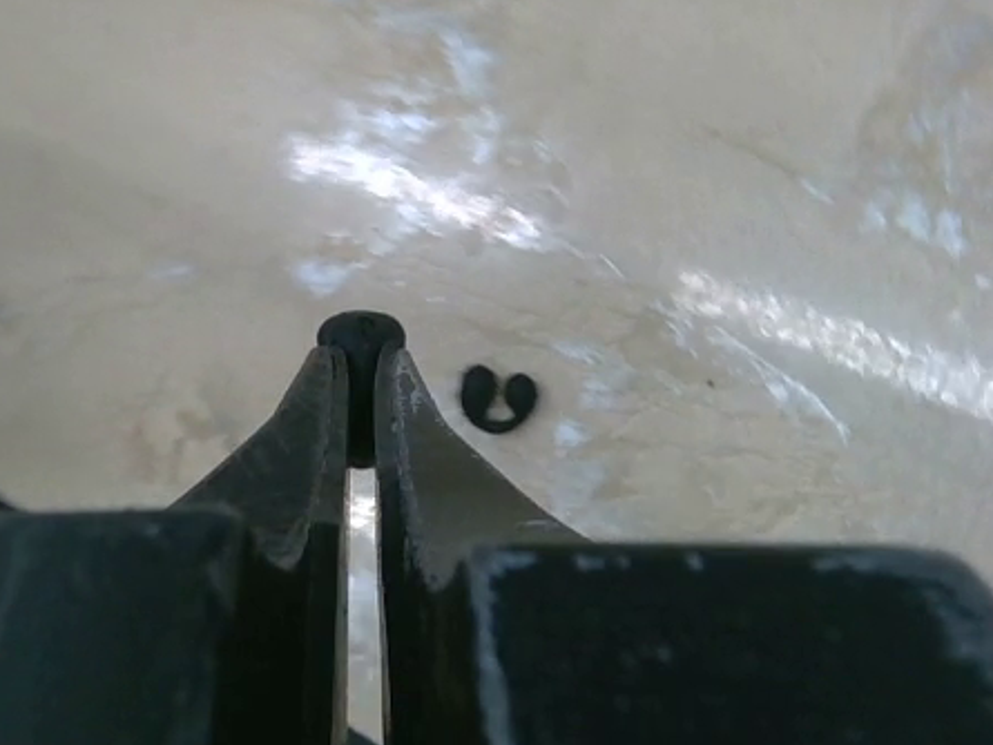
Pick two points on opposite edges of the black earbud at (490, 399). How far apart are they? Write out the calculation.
True span ≈ 2.6 cm
Edges: (459, 393), (533, 409)
Span in pixels = sqrt((533 - 459)^2 + (409 - 393)^2) = 76 px
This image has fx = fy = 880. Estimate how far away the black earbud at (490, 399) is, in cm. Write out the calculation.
Distance from the camera = focal length * true span / span in pixels = 880 * 2.6 / 76 = 30.1 cm
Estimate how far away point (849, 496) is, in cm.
26.0
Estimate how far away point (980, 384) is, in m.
0.25
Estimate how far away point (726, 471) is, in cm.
27.4
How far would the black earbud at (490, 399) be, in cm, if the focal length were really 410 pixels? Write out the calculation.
Distance from the camera = focal length * true span / span in pixels = 410 * 2.6 / 76 = 14.0 cm
